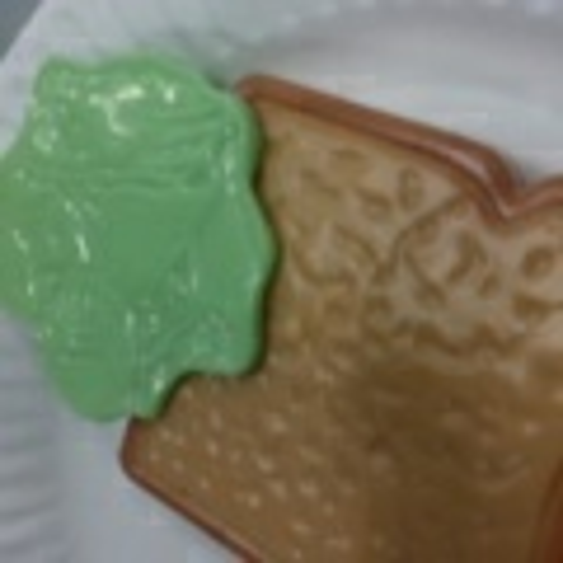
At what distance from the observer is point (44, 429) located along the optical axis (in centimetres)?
16.7

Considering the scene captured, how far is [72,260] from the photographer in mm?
144

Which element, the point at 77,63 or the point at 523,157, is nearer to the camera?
the point at 523,157

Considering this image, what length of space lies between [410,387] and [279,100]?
0.175 ft

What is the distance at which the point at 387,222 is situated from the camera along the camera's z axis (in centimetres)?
11.3

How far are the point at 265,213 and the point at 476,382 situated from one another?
0.151 ft

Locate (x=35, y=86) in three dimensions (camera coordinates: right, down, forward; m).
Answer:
(-0.055, -0.044, 0.146)

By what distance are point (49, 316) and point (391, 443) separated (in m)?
0.077

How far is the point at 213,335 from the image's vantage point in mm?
127

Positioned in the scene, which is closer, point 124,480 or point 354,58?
point 354,58

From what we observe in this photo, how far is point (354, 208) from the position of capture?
0.116 m

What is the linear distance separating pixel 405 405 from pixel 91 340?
6.6 cm

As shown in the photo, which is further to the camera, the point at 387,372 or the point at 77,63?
the point at 77,63

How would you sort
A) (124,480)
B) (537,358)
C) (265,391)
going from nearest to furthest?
(537,358) < (265,391) < (124,480)

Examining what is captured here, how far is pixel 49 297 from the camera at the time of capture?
0.147 meters

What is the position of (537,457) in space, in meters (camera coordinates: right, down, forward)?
(0.033, 0.022, 0.102)

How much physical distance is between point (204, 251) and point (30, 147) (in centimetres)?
4.8

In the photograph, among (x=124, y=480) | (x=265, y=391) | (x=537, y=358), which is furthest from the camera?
(x=124, y=480)

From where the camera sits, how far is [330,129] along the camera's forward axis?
0.118 metres

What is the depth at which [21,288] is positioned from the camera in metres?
0.150

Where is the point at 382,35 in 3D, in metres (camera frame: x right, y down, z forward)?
(0.013, -0.046, 0.124)

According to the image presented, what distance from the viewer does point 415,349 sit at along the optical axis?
4.37 inches
